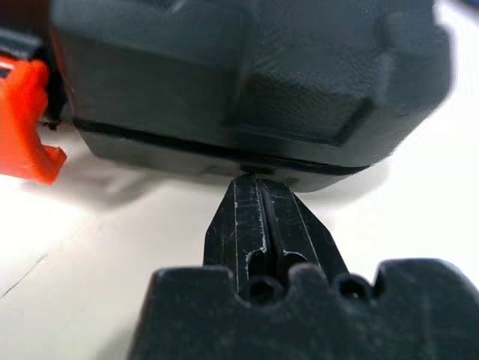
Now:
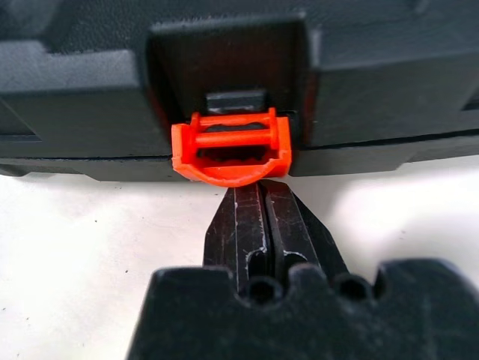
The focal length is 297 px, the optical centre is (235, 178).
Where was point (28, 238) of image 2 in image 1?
out of view
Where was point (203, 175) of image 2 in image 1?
moved
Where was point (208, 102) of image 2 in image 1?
moved
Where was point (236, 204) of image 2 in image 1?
on the gripper
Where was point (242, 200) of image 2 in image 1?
on the gripper
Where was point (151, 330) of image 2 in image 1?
on the gripper
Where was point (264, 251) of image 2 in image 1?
on the gripper
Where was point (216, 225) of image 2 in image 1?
on the gripper
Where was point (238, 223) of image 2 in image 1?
on the gripper
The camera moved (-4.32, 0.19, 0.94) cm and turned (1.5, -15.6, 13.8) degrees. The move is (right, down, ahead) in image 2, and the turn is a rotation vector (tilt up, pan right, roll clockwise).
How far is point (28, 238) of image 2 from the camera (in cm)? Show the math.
Same point in image 1: out of view, so can't triangulate
Depth by eye ≈ 13.2 cm
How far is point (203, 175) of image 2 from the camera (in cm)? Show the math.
Same point in image 1: it moved, so can't triangulate
Depth by eye ≈ 7.4 cm
